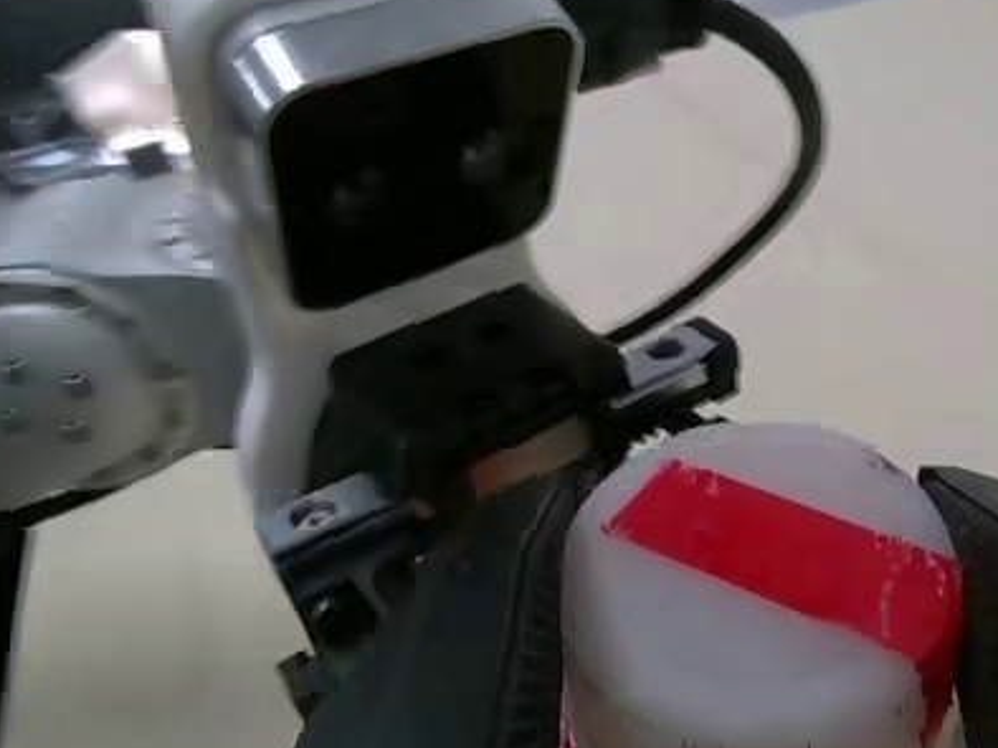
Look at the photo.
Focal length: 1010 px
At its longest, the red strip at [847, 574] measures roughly 2.9 centimeters.
